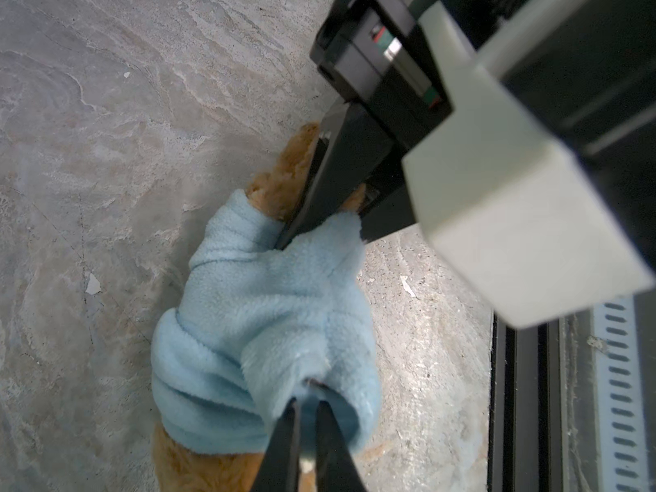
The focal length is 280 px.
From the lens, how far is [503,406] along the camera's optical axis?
26.1 cm

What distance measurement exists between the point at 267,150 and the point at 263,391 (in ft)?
0.895

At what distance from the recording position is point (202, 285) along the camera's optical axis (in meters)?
0.136

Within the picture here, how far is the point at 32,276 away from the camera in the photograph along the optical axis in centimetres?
25.7

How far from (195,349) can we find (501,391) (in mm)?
272

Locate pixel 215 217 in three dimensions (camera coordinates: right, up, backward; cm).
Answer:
(-6.5, 1.5, -15.4)

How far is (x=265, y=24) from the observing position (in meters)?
0.363

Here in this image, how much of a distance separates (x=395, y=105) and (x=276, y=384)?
9.6cm

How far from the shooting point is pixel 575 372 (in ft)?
0.888

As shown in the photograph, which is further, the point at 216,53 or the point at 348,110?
the point at 216,53

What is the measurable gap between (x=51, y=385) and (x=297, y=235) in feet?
0.972

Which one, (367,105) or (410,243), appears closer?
(367,105)

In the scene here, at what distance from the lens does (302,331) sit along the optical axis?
0.094m

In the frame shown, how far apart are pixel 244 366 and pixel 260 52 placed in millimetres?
373

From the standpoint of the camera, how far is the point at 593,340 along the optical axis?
27.9cm

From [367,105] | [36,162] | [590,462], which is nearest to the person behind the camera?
[367,105]

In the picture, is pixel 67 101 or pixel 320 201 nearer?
pixel 320 201

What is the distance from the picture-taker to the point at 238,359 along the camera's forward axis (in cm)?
11.8

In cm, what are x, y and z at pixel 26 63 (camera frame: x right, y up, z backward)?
(-38.4, 21.8, -32.4)

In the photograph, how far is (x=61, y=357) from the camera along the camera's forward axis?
0.786ft

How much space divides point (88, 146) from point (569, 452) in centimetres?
55.9

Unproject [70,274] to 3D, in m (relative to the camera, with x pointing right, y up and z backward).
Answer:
(-0.265, -0.028, -0.260)

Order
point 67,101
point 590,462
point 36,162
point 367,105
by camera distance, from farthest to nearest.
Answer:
point 67,101, point 36,162, point 590,462, point 367,105
